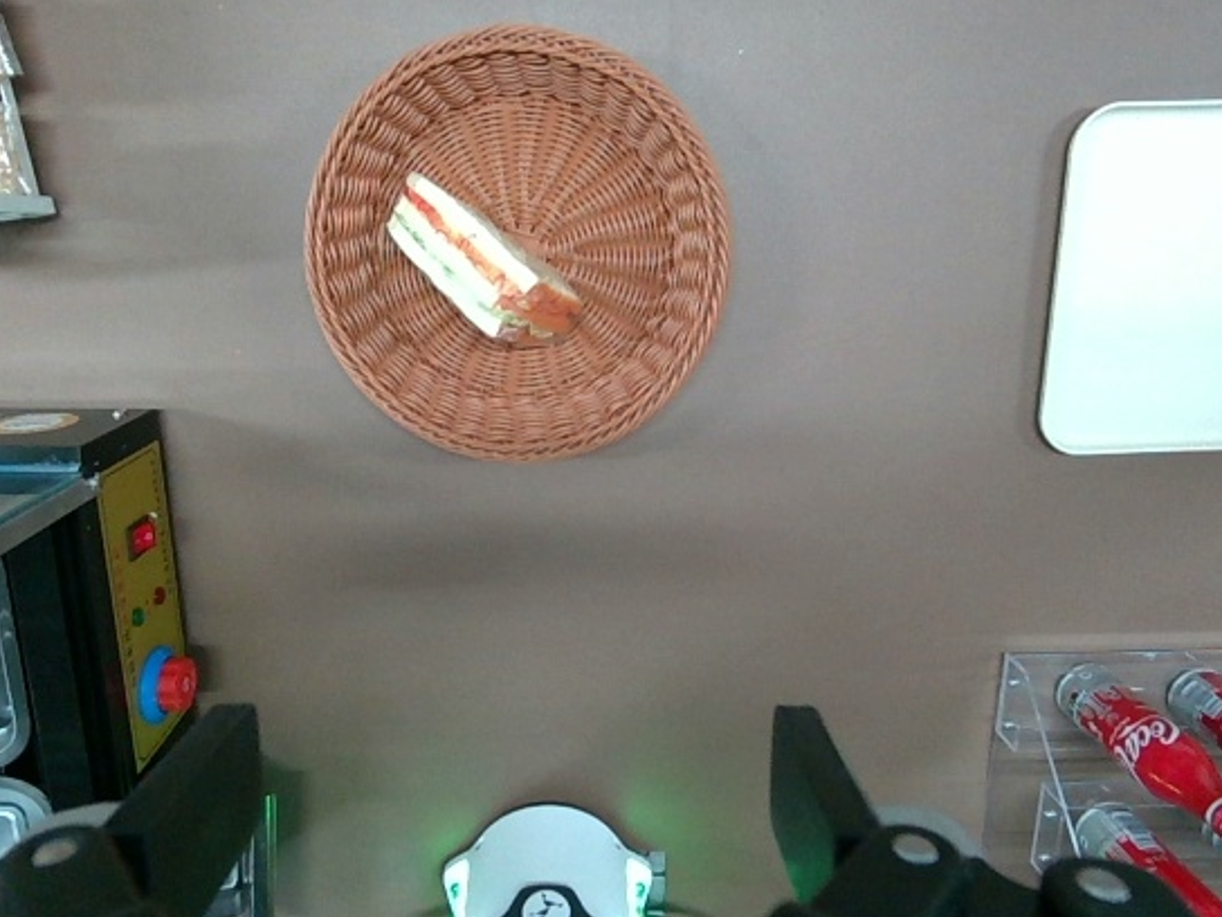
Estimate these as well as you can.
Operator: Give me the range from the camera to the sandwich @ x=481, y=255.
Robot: 55.4 centimeters
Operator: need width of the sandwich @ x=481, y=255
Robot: 5.3 centimeters
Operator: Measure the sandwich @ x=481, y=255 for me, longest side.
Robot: 14.7 centimeters
